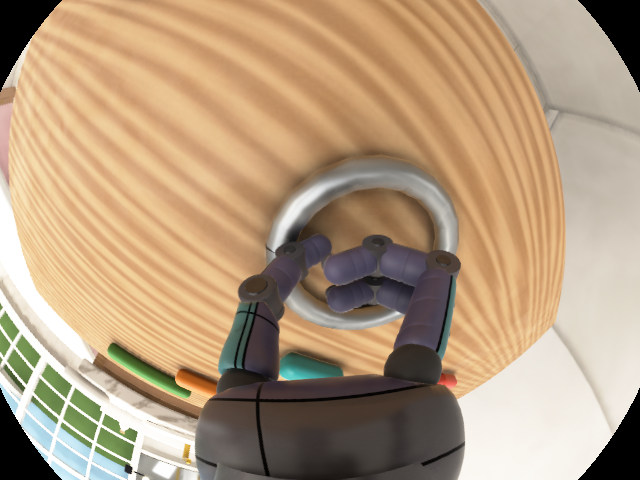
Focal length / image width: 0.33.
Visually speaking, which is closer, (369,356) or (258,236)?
(258,236)

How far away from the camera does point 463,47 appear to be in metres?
0.055

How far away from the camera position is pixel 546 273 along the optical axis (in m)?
0.144

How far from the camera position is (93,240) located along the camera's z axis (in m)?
0.093

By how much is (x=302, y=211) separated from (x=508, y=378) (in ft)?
2.921

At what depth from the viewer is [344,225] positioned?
0.331ft

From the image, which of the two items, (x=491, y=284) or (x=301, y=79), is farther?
(x=491, y=284)

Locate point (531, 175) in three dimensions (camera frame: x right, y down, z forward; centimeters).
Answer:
(14.5, -4.4, 8.9)

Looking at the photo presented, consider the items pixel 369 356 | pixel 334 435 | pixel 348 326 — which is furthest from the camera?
pixel 369 356

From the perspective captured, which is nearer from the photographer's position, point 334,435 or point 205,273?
point 334,435

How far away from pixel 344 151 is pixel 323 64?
0.128 ft

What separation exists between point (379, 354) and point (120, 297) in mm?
235

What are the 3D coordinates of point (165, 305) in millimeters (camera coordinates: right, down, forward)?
(-115, 49, 124)

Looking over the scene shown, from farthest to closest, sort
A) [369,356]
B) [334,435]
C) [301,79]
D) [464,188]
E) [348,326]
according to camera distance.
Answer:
[369,356] → [348,326] → [464,188] → [301,79] → [334,435]

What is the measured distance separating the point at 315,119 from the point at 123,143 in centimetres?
10.1

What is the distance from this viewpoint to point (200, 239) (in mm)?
99

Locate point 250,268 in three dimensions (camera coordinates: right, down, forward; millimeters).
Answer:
(-38, 15, 110)

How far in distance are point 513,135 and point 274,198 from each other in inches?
5.57

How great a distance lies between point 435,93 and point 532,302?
288 millimetres

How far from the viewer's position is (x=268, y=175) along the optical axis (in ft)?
0.284

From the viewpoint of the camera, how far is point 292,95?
71mm

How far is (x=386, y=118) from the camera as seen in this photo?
77 millimetres

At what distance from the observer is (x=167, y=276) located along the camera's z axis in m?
0.110
